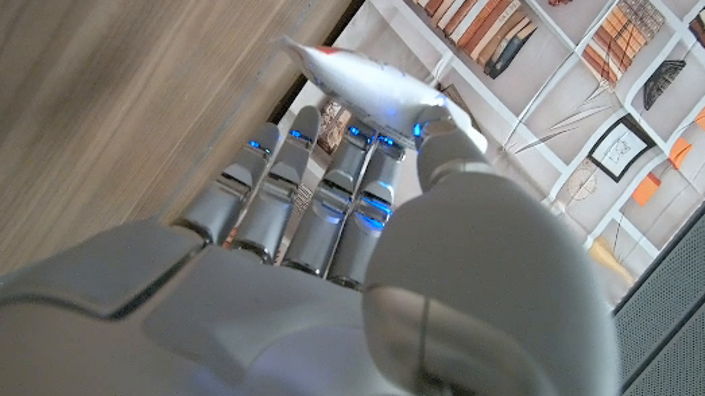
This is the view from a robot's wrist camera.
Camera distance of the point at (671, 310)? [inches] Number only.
48.2

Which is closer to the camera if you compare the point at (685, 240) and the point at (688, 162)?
point at (688, 162)

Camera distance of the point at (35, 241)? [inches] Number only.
8.2

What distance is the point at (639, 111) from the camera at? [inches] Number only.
26.0

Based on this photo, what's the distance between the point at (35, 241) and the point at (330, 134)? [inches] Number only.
18.3

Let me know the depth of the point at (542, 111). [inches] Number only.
25.4

